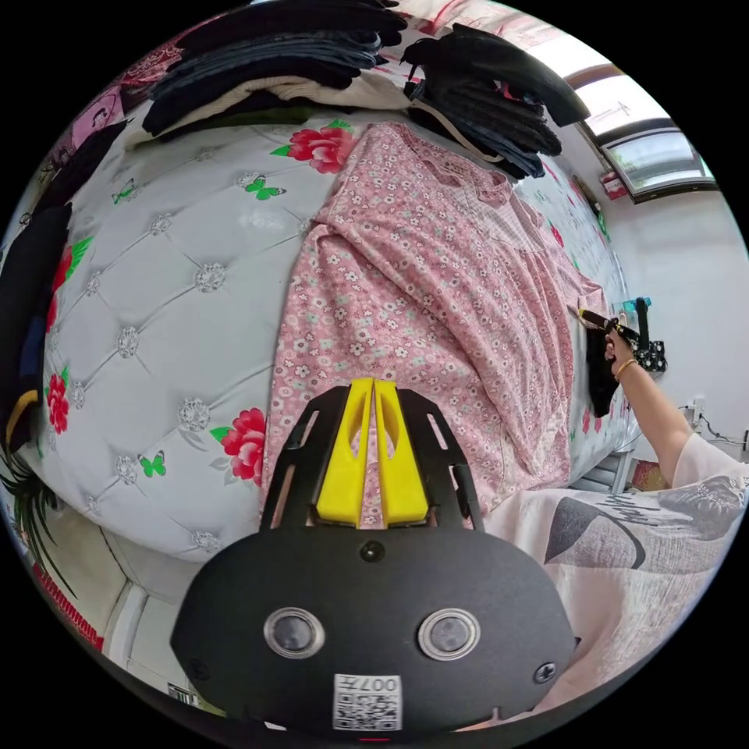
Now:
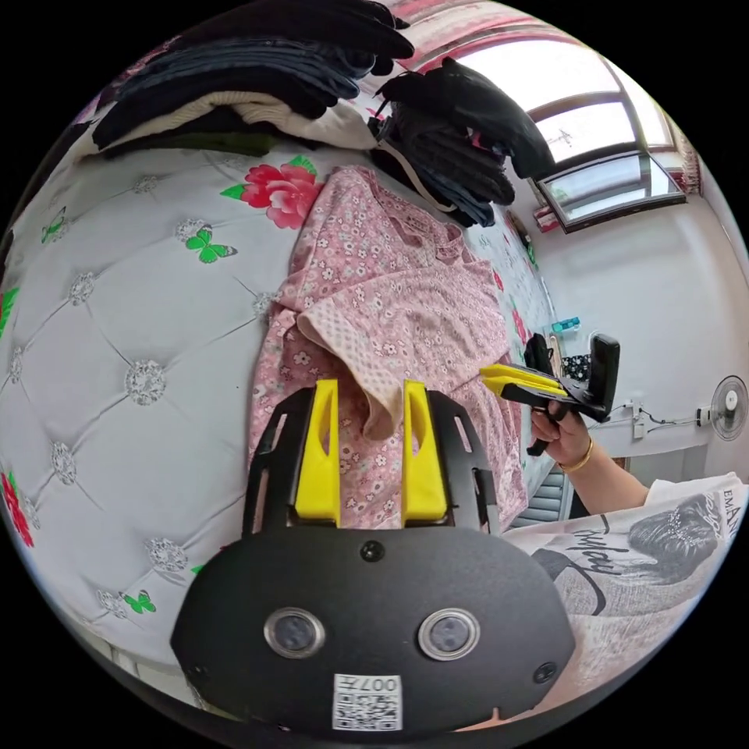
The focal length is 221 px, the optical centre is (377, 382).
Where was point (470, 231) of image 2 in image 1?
[522, 183]
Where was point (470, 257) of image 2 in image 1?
[519, 204]
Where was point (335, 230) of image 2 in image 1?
[366, 169]
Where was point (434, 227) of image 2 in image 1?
[476, 172]
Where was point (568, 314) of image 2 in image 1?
[639, 293]
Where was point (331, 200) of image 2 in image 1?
[363, 149]
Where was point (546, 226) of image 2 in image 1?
[613, 192]
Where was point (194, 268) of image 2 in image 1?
[252, 204]
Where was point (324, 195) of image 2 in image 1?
[358, 146]
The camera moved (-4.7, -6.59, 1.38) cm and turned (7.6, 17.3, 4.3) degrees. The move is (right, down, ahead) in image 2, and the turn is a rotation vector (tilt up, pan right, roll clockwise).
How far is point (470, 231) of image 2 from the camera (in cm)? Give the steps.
Match in image 1: (522, 183)
Lens distortion: too large to triangulate
Depth by eye ≈ 51.2 cm
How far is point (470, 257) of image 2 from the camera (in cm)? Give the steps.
Match in image 1: (519, 204)
Lens distortion: too large to triangulate
Depth by eye ≈ 40.8 cm
